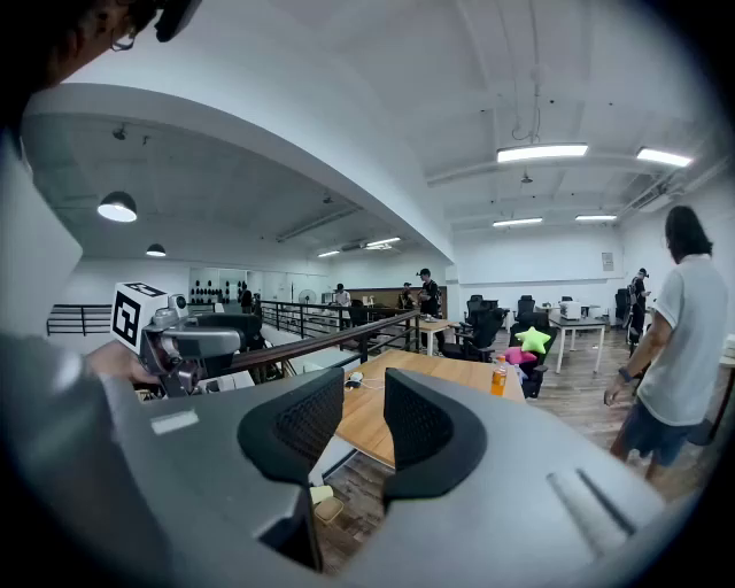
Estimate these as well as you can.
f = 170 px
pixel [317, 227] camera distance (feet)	17.0
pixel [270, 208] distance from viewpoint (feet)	12.9
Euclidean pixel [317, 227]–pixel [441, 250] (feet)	12.3
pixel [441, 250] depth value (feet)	11.7
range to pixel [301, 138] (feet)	2.8
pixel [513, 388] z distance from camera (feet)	2.2
